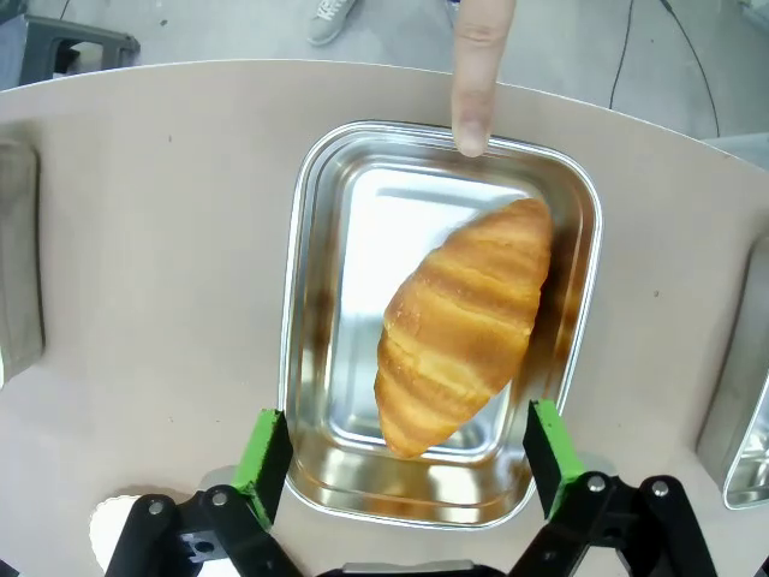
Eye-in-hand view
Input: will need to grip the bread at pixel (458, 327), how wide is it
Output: The bread at pixel (458, 327): about 6.8 centimeters.
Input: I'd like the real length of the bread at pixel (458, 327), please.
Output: It comes to about 11.7 centimeters.
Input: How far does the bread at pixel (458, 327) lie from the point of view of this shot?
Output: 18.7 centimeters.
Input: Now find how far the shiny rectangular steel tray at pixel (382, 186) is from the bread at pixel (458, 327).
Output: Somewhere around 8.3 centimeters.
